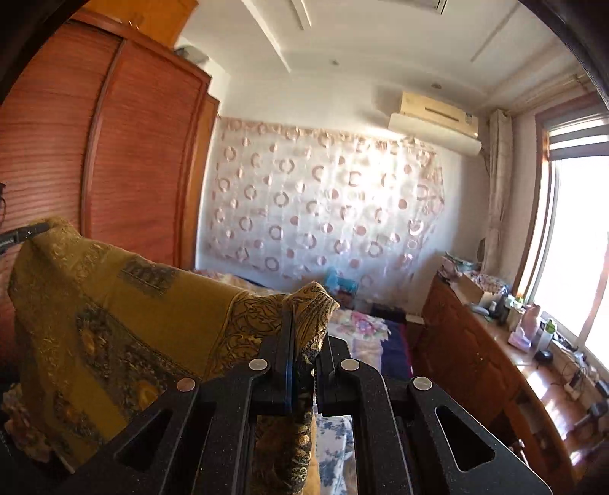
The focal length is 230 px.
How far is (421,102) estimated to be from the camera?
61.41 inches

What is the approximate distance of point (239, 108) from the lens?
6.489ft

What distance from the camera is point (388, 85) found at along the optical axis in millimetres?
1652

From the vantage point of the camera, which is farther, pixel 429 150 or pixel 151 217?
pixel 429 150

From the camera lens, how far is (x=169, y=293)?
0.439ft

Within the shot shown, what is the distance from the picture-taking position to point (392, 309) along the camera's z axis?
6.572ft

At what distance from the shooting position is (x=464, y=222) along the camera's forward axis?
1.822 metres

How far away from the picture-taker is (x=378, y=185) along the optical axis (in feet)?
6.315

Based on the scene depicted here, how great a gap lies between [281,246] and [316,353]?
2.129 meters

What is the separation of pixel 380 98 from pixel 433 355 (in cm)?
226.3

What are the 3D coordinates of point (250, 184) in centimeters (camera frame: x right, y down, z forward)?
(-49.9, -71.6, 212.8)

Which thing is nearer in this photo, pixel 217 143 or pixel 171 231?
pixel 171 231

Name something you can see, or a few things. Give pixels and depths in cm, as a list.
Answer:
- wooden dresser (476, 354): 101.7 cm

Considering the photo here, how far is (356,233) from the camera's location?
2.055 metres

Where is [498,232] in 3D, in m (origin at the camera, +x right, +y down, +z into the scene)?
(1.619, -0.230, 1.459)

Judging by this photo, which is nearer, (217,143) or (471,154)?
(471,154)

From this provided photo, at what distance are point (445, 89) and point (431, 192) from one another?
1007 mm

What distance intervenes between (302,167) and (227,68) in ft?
4.484
